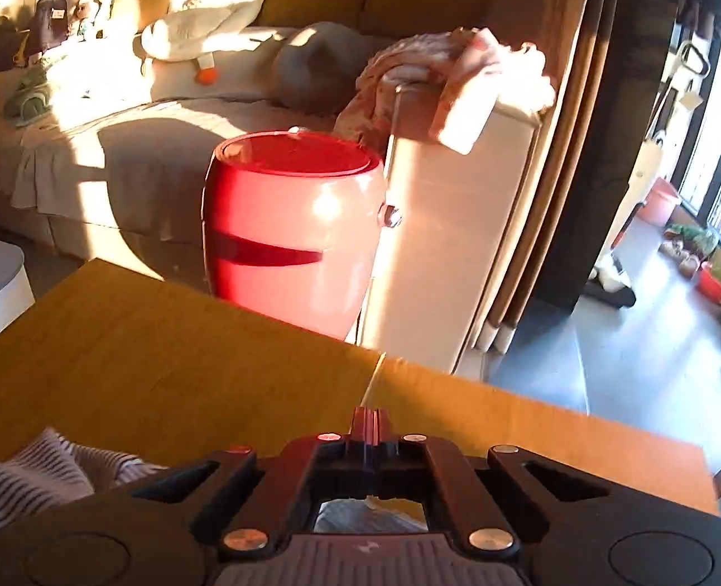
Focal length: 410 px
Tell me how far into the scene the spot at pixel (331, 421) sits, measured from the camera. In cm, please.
22.6 centimetres
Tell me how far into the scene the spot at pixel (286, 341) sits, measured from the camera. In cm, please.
27.4 centimetres
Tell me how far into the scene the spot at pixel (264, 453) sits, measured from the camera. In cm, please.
20.3 centimetres
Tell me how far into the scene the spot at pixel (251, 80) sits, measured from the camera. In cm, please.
125.3 centimetres
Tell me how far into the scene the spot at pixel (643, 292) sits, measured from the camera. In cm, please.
166.0 centimetres
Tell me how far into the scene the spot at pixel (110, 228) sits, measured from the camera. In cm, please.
96.5 centimetres
